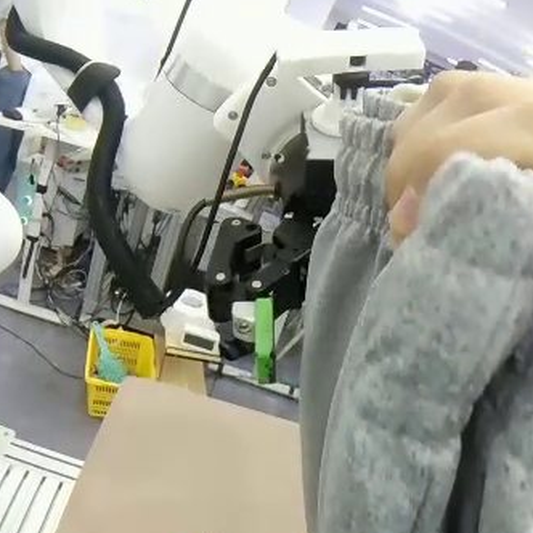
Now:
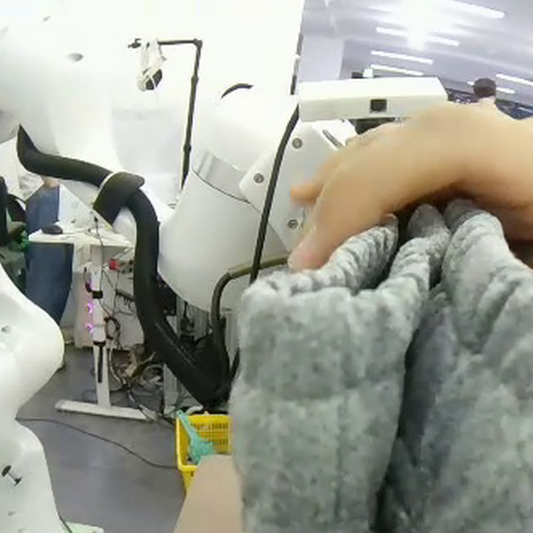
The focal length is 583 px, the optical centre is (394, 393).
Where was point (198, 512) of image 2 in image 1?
[116, 432]
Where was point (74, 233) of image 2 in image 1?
[33, 122]
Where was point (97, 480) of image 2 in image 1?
[1, 377]
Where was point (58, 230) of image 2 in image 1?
[18, 116]
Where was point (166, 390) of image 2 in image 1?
[85, 298]
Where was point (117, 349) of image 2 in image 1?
[47, 247]
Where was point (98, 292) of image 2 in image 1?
[43, 187]
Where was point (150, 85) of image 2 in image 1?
out of view
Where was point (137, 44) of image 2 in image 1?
out of view
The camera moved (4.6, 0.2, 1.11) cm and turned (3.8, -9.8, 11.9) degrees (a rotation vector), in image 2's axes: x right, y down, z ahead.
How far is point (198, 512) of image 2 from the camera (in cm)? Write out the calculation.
Match in image 1: (116, 432)
Lens distortion: too large to triangulate
Depth ≈ 75.8 cm
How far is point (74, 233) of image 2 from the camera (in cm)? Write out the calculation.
Match in image 1: (33, 122)
Lens distortion: too large to triangulate
Depth ≈ 205.4 cm
